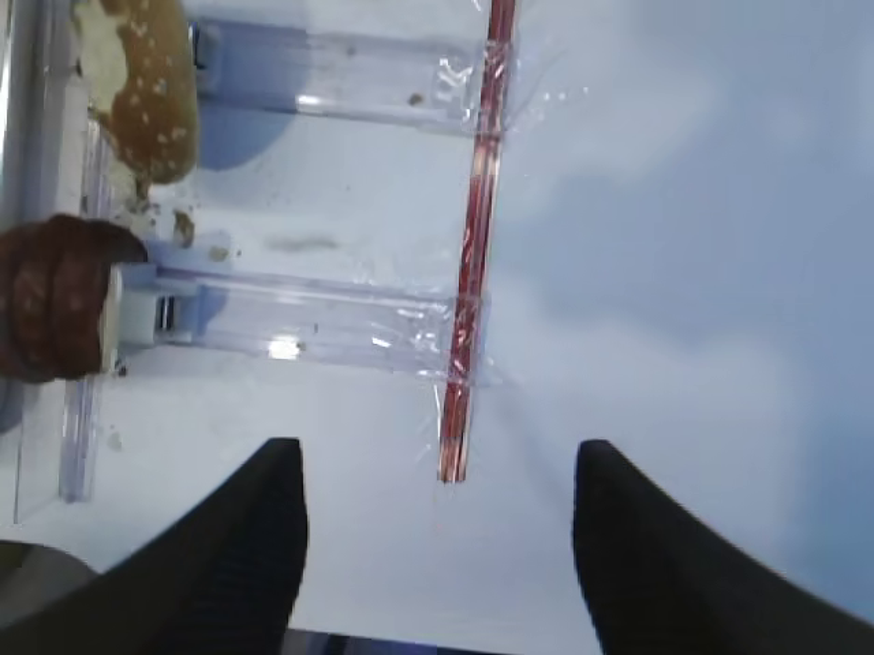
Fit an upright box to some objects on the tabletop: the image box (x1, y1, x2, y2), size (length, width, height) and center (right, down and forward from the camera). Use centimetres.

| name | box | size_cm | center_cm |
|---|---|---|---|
| clear plastic strip | [156, 270, 457, 379] | [12.2, 3.6, 1.5] | [-5.5, -0.1, 28.5] |

